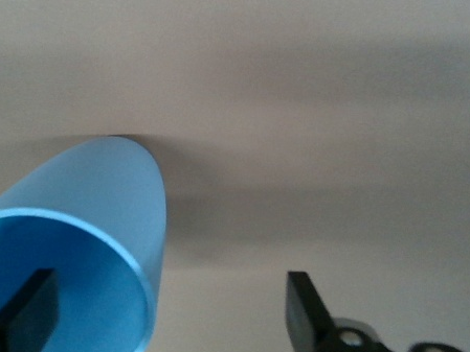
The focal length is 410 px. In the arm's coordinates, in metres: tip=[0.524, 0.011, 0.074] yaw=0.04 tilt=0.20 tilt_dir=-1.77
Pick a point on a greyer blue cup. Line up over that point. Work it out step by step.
Greyer blue cup: at (85, 216)
Spot straight below the gripper: (189, 194)
Error right in the picture ≈ -0.025 m
Error up in the picture ≈ 0.042 m (as if seen from straight overhead; perspective puts the point's pixel below the landing spot)
Picture right, in the arm's axes = (cos(yaw), sin(yaw)) = (cos(0.04), sin(0.04)) = (0.999, 0.040)
Picture up, in the arm's axes = (-sin(yaw), cos(yaw)) = (-0.040, 0.999)
Move = error right × picture right + error up × picture up = -0.025 × (0.999, 0.040) + 0.042 × (-0.040, 0.999) = (-0.027, 0.041) m
Goal = tip + move = (0.524, 0.011) + (-0.027, 0.041) = (0.497, 0.052) m
Length of the move = √((-0.027)² + 0.041²) = 0.049 m
Lined up before moving (within 0.02 m)? 0.049 ≥ 0.02, so no
